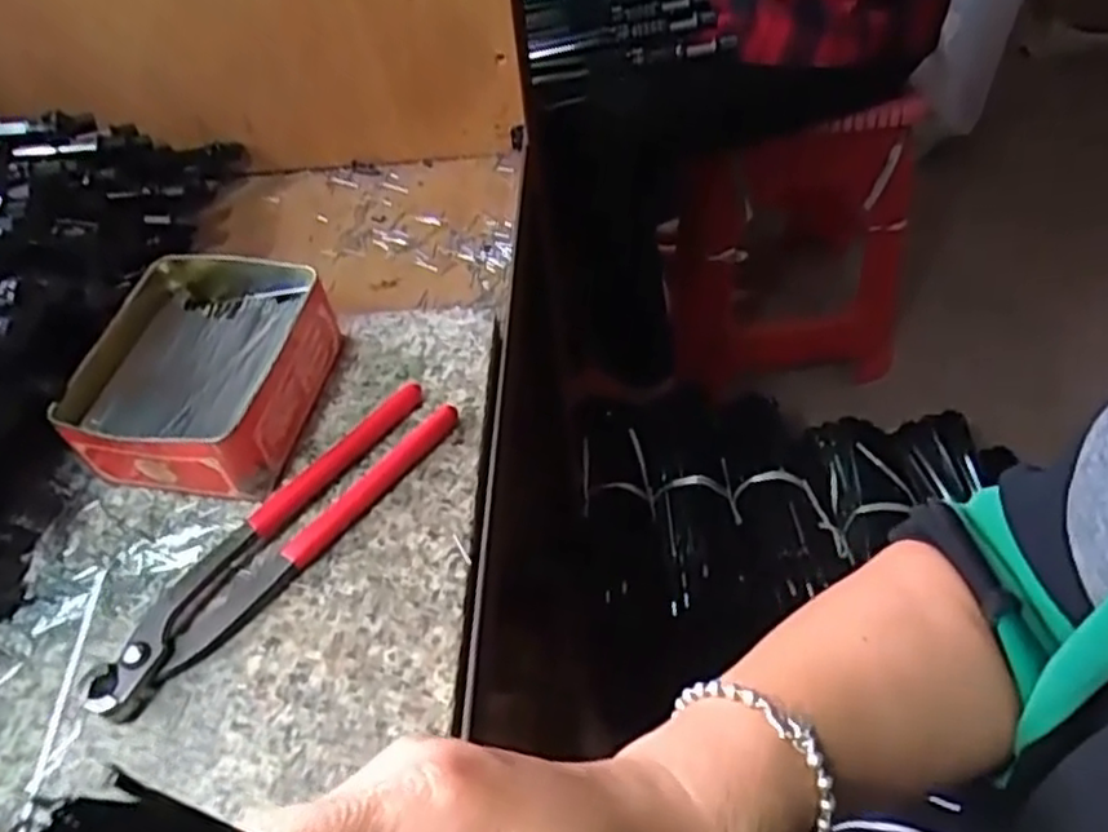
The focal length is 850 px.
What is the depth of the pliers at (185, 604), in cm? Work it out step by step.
Edges: (100, 714), (445, 404)
True span across the line of sight ≈ 21.2 cm
Span in the image = √((445 − 100)² + (714 − 404)²) = 464 px
Depth = focal length × true span ÷ span in the image = 850 × 21.2 ÷ 464 = 38.8 cm
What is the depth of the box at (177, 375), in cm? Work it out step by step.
Edges: (71, 377), (329, 377)
True span across the line of sight ≈ 13.0 cm
Span in the image = 329 − 71 = 258 px
Depth = focal length × true span ÷ span in the image = 850 × 13.0 ÷ 258 = 42.8 cm
